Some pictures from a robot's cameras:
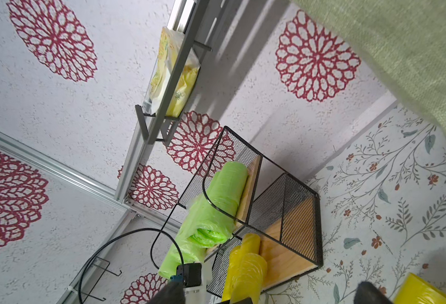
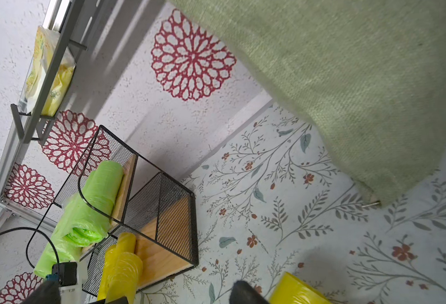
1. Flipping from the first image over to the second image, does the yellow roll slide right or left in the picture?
Left
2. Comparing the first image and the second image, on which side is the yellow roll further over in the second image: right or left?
Left
